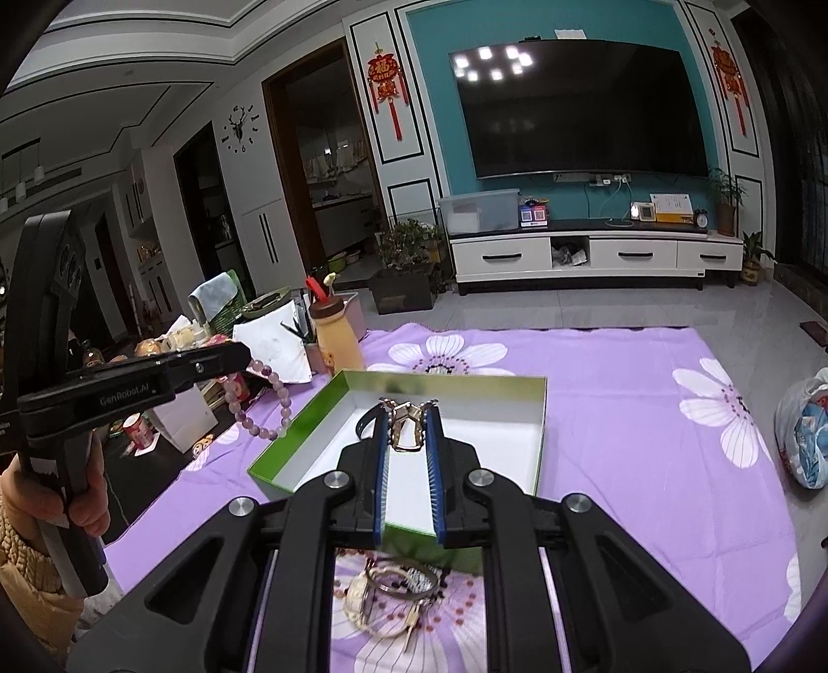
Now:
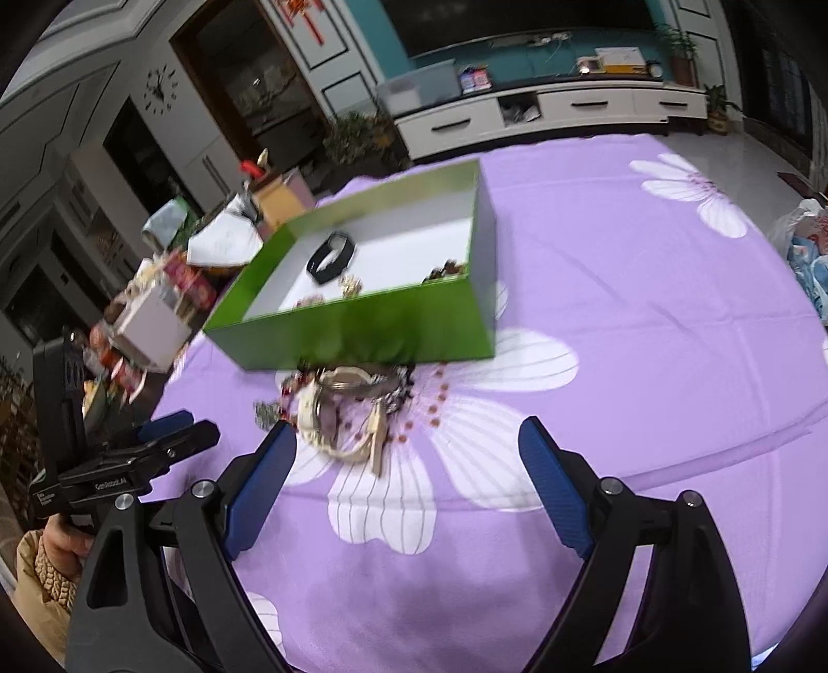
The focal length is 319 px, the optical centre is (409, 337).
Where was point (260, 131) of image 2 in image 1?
[320, 205]
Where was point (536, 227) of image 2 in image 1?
[579, 448]
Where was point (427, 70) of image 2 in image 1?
[492, 195]
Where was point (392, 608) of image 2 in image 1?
out of view
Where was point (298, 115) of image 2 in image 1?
[359, 200]
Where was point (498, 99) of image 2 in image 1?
[551, 238]
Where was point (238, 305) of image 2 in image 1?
[284, 451]
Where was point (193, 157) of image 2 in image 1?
[251, 209]
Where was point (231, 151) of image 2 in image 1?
[288, 219]
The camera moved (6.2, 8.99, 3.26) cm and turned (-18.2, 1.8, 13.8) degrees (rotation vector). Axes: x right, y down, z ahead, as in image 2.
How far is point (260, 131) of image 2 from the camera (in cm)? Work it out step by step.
Match in image 1: (320, 205)
Lens distortion: too large to triangulate
Depth: about 245.2 cm
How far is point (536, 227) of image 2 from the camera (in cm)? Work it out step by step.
Match in image 1: (579, 448)
Lens distortion: too large to triangulate
Depth: about 29.7 cm
